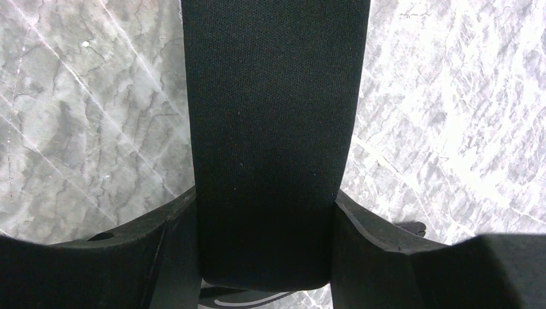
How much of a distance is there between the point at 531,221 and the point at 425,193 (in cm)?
15.2

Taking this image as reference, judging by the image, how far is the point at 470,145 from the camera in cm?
21.7

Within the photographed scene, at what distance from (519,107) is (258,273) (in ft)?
0.793

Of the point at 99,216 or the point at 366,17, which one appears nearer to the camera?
the point at 366,17

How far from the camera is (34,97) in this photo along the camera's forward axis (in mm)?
124

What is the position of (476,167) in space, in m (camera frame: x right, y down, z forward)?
(0.162, 0.012, 0.227)

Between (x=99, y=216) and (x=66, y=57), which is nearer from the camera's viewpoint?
(x=66, y=57)

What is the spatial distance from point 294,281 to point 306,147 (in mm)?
62

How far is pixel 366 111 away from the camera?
0.585 ft

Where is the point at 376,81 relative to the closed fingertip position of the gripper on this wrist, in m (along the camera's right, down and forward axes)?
(0.067, -0.064, 0.025)

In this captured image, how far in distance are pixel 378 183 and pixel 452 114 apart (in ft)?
0.242

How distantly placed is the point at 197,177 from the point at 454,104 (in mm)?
187

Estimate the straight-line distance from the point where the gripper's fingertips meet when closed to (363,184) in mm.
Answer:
81

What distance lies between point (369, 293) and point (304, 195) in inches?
1.84

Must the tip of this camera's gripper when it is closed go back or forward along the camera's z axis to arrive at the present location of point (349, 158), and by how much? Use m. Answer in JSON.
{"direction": "forward", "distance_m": 0.036}

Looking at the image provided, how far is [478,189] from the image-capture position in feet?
0.775

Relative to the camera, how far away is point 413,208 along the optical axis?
0.219 meters

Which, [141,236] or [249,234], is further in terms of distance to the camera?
[249,234]

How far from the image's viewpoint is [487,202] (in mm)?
245

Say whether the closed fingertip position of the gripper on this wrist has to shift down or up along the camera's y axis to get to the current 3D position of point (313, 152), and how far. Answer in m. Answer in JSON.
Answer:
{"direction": "up", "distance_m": 0.019}

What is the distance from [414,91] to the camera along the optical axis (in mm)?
185

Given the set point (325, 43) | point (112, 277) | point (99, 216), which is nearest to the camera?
point (112, 277)

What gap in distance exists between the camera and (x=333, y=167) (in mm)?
111

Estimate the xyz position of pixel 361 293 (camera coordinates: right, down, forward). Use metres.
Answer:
(0.024, 0.041, 0.080)

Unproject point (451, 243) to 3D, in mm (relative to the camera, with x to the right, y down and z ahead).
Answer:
(154, 80, 247)

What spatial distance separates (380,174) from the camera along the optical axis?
0.651ft

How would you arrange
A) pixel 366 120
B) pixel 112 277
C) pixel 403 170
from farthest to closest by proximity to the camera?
pixel 403 170 → pixel 366 120 → pixel 112 277
